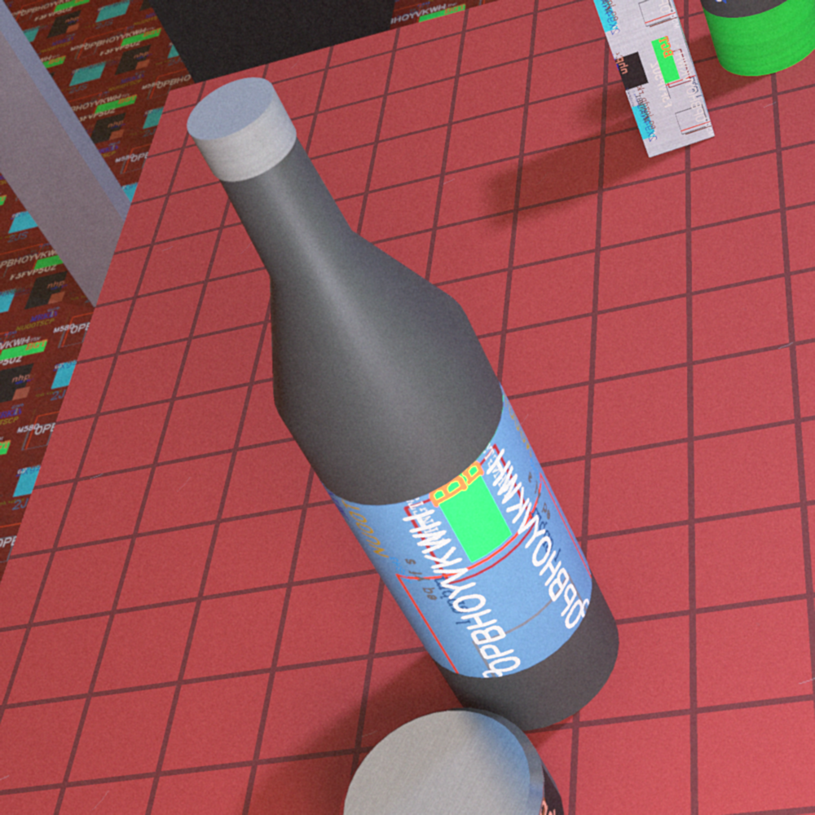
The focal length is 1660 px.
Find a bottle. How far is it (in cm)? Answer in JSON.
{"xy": [411, 434], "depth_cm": 57.1}
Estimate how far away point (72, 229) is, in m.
2.48
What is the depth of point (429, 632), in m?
0.66
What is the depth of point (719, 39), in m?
0.93
